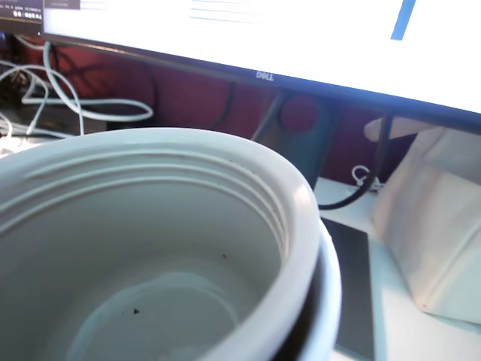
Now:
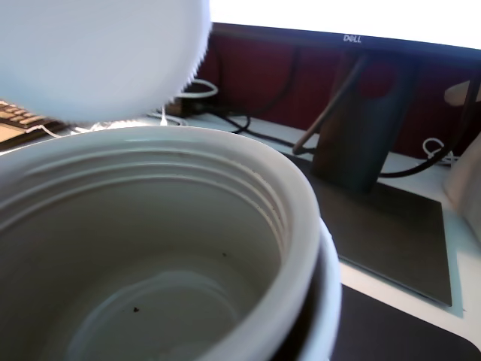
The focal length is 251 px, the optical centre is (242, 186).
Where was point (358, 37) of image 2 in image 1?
[270, 75]
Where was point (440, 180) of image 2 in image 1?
[367, 209]
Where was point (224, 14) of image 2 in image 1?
[137, 39]
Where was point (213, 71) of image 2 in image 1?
[148, 93]
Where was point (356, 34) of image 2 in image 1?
[268, 72]
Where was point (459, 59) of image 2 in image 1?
[367, 102]
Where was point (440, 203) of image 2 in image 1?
[366, 234]
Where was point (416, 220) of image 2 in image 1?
[344, 256]
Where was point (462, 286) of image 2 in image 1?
[387, 331]
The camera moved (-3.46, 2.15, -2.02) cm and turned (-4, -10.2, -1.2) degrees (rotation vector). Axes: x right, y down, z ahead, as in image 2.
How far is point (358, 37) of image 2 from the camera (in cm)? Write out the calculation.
In image 1: (270, 75)
Lens distortion: small
Without the rotation = (270, 75) rotated by (4, 10.2, 1.2) degrees = (321, 50)
Disparity in x = 321 - 358 = -37 px
Pixels from centre = 321 - 242 = 79 px
Depth = (focal length × move right - pixels from centre × move ahead) / disparity = (251 × (-3.46) - 79 × (-2.02)) / (-37) = (-868.46 - (-159.58)) / (-37) = -708.88 / (-37) = 19.2 cm
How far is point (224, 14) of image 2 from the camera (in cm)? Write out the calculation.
In image 1: (137, 39)
Lens distortion: small
Without the rotation = (137, 39) rotated by (4, 10.2, 1.2) degrees = (186, 22)
Disparity in x = 186 - 224 = -38 px
Pixels from centre = 186 - 242 = -56 px
Depth = (focal length × move right - pixels from centre × move ahead) / disparity = (251 × (-3.46) - (-56) × (-2.02)) / (-38) = (-868.46 - 113.12) / (-38) = -981.58 / (-38) = 25.8 cm
